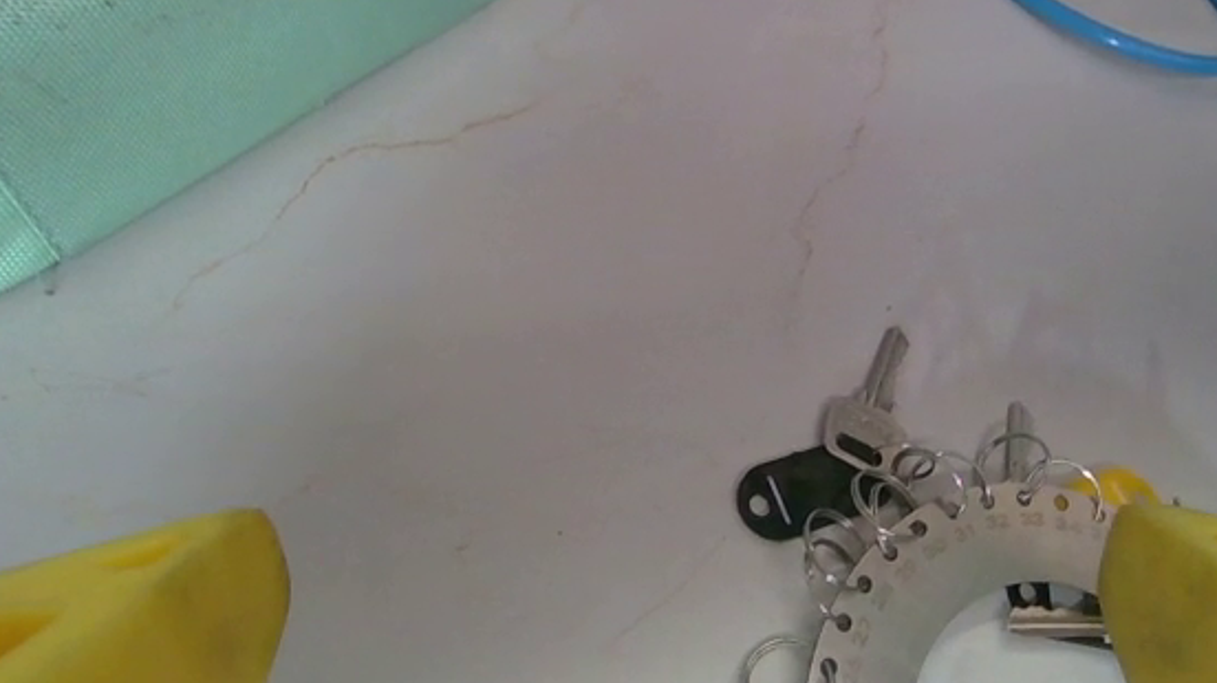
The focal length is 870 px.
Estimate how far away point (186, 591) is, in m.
0.078
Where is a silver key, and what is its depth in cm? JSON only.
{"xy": [860, 428], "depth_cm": 26.0}
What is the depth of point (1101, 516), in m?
0.248
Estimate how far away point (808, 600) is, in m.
0.230
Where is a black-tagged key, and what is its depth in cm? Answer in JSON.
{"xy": [781, 490], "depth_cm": 24.3}
